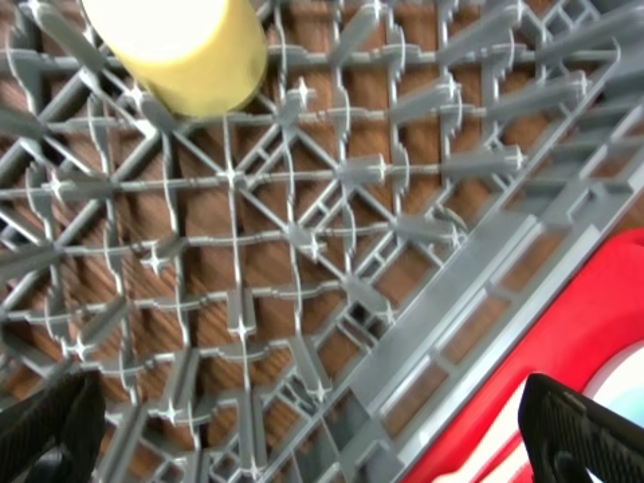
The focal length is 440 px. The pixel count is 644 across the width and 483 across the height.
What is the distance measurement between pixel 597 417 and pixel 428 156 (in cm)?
25.9

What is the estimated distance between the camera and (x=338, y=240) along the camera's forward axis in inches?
11.90

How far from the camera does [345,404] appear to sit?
11.82 inches

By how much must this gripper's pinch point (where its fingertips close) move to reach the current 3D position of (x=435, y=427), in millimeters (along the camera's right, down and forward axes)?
(62, 63, 132)

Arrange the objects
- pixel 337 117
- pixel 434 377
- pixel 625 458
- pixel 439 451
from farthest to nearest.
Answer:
pixel 439 451 > pixel 337 117 > pixel 434 377 > pixel 625 458

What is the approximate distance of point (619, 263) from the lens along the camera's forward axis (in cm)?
35.8

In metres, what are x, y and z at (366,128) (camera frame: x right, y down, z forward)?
(0.031, -0.079, 0.304)

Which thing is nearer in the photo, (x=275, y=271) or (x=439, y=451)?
(x=275, y=271)

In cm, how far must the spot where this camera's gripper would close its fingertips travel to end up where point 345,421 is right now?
20.9

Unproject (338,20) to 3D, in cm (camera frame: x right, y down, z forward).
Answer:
(1.1, -14.7, 28.9)

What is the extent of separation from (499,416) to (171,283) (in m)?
0.272

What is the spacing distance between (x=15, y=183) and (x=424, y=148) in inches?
10.61

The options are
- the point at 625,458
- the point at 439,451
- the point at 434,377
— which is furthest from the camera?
the point at 439,451

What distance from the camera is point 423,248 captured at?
0.316 m

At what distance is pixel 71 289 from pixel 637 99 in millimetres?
395

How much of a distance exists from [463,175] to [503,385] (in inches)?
7.02

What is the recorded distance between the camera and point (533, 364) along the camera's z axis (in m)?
0.353

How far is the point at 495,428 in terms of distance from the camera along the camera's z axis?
0.345 metres

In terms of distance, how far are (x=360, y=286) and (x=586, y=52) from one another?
246mm

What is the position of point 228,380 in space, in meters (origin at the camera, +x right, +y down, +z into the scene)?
(-0.066, 0.098, 0.306)

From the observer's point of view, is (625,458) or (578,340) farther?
(578,340)

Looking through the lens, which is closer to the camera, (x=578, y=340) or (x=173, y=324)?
(x=173, y=324)

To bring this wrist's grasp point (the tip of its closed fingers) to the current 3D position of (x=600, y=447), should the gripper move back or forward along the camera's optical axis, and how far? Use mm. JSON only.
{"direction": "back", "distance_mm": 25}

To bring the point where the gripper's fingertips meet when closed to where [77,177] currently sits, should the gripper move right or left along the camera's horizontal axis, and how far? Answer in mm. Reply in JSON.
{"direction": "left", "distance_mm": 129}

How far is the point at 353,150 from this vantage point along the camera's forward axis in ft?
0.998

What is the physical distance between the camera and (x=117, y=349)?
0.287 meters

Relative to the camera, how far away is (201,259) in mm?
293
